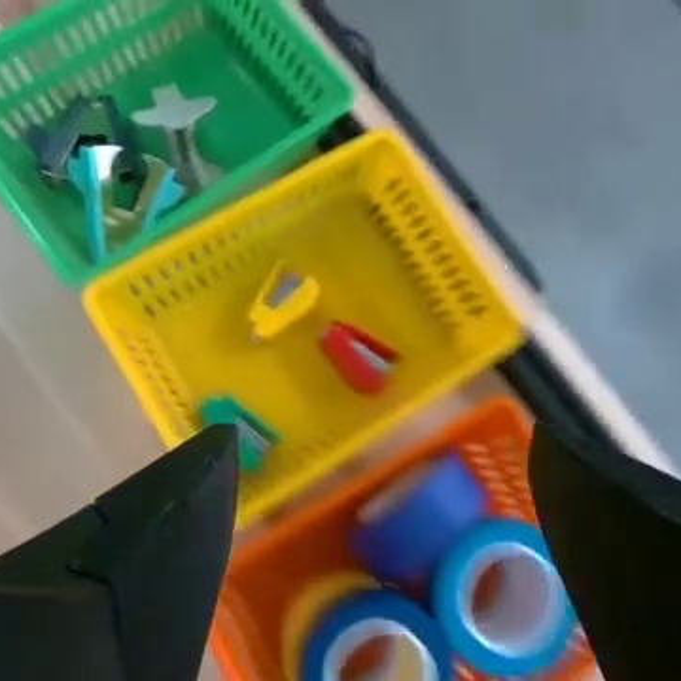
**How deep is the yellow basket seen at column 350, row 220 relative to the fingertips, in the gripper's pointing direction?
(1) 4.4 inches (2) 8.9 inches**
(2)

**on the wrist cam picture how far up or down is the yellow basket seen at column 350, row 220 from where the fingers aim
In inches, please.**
0.1 inches up.

